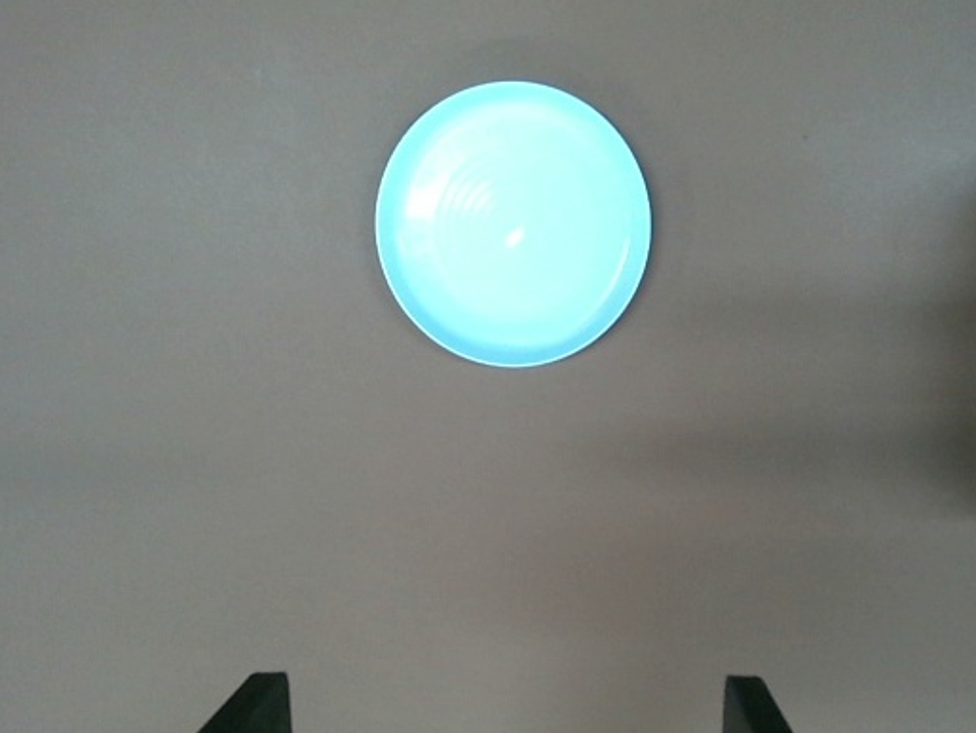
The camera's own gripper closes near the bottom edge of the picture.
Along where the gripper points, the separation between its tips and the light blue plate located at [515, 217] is 35.9cm.
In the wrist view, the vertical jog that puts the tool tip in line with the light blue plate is 18.4cm up.
